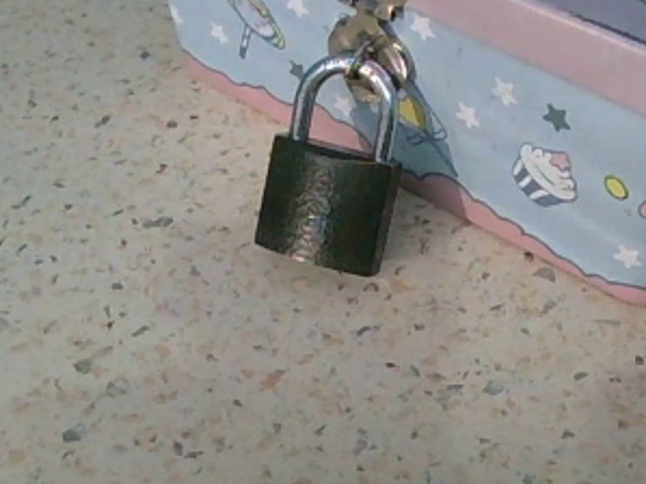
viewer distance to the surface at (422, 301):
20.6 cm
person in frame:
No
camera-to-padlock distance:
20.2 cm
